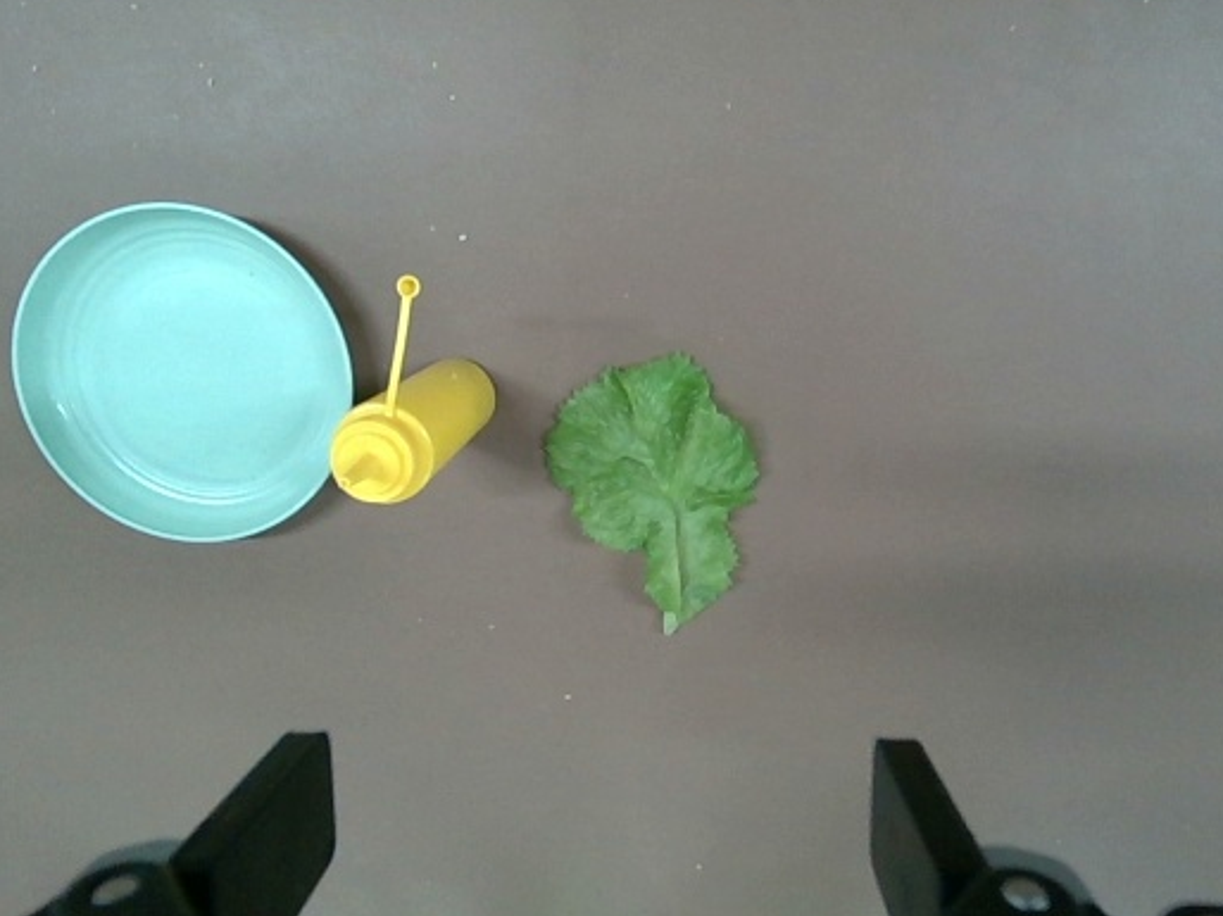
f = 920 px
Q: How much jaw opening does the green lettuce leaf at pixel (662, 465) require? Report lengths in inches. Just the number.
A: 4.4
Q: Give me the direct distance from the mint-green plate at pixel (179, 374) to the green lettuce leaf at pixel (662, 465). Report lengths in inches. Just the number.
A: 11.6
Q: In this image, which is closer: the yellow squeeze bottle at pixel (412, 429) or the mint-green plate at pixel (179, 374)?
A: yellow squeeze bottle
